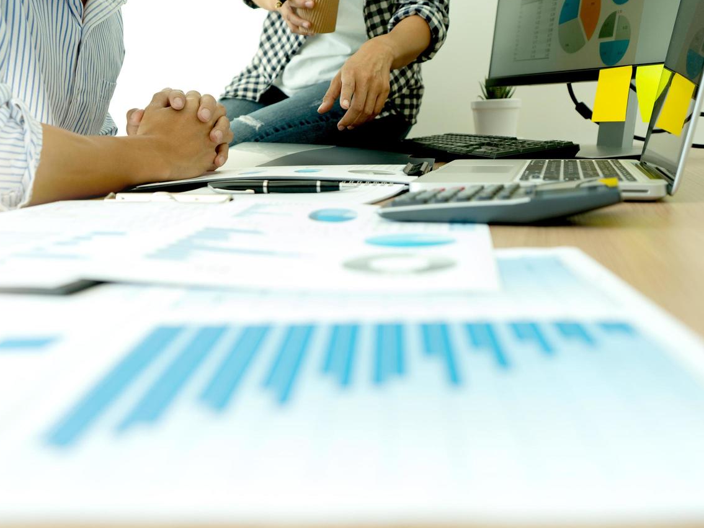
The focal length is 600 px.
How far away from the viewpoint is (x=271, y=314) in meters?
0.24

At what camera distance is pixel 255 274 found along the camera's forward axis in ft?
0.95

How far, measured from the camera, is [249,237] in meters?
0.37

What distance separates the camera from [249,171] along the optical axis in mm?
709

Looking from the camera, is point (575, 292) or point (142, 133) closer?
point (575, 292)

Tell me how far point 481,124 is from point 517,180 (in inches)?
33.2

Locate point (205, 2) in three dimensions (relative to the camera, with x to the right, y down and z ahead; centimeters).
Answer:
(-51, -91, 210)

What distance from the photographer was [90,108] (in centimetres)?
103

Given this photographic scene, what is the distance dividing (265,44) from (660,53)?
0.90 m

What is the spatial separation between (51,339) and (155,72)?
223cm

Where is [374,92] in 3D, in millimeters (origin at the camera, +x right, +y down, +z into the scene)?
(38, -285, 1002)

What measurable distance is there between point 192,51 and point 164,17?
0.15 metres

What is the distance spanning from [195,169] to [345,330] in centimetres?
57

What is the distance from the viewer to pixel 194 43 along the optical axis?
7.05ft

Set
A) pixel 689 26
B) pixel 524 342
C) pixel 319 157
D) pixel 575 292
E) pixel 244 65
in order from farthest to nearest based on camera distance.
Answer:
pixel 244 65, pixel 319 157, pixel 689 26, pixel 575 292, pixel 524 342

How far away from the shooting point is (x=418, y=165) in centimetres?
69

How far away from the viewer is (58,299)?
27 cm

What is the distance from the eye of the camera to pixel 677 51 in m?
0.70

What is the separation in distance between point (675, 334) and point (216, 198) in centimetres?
42

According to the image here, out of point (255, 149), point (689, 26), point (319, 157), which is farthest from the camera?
point (255, 149)

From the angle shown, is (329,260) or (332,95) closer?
(329,260)

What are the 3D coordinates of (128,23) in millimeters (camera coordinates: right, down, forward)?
(-811, -872, 2210)

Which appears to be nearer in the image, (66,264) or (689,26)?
(66,264)
